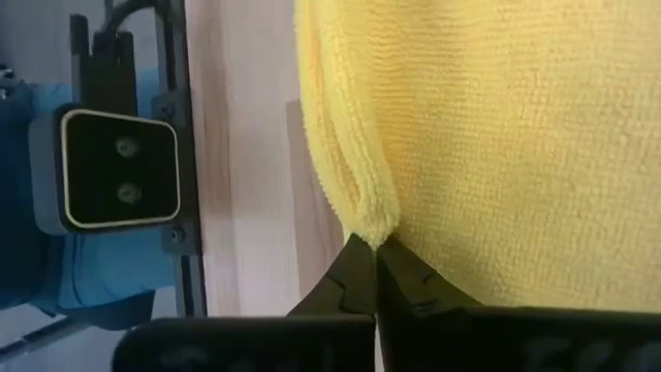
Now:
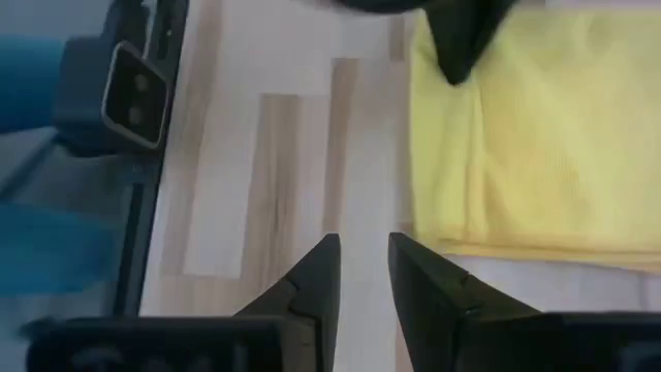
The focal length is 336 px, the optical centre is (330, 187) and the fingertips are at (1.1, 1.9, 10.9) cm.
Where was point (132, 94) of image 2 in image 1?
[123, 165]
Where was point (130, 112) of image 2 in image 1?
[119, 192]
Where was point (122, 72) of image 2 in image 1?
[99, 145]
